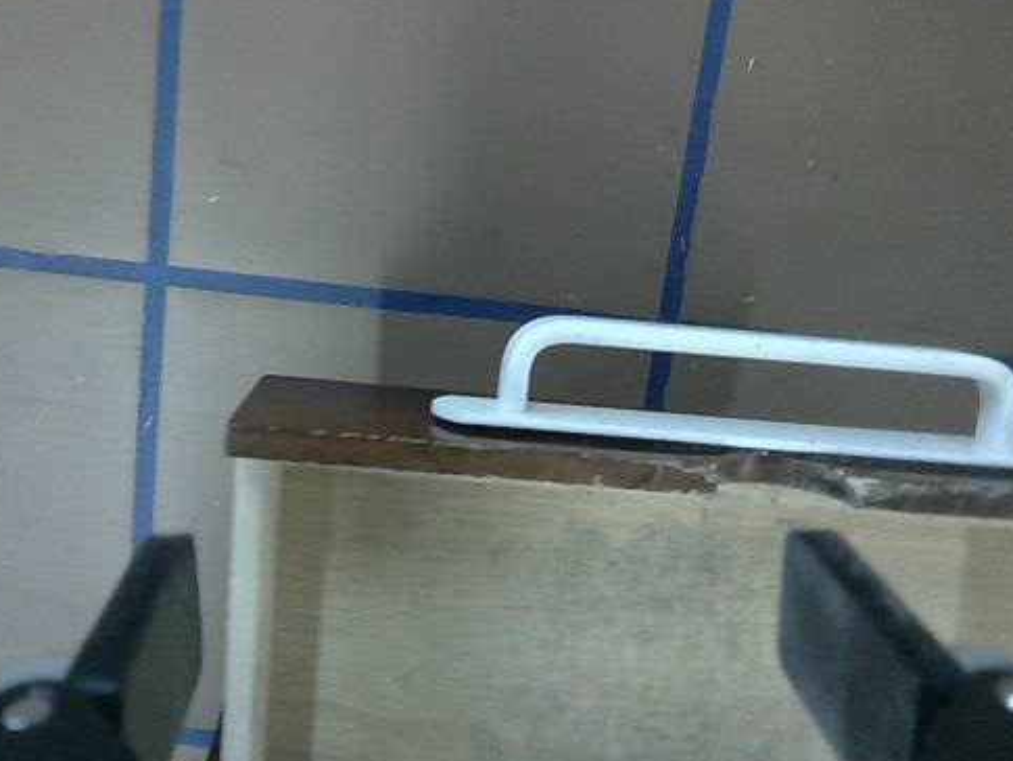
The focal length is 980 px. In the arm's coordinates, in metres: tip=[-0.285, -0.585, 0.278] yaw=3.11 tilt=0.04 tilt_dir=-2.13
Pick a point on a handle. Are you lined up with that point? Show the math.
Handle: at (999, 421)
Going straight down, the gripper lands at: (446, 278)
Gap right in the image: about 0.171 m
Gap up in the image: about -0.027 m
Image right, in the arm's axes = (cos(yaw), sin(yaw)) = (cos(3.11), sin(3.11)) = (-1.000, 0.032)
Image up, in the arm's axes = (-sin(yaw), cos(yaw)) = (-0.032, -1.000)
Move = gap right * image right + gap up * image up = 0.171 * (-1.000, 0.032) + (-0.027) * (-0.032, -1.000) = (-0.170, 0.032) m
Goal = tip + move = (-0.285, -0.585) + (-0.170, 0.032) = (-0.455, -0.553) m
Distance to move = sqrt((-0.170)^2 + 0.032^2) = 0.173 m
Lined up (within 0.02 m)? 0.173 >= 0.02, so no
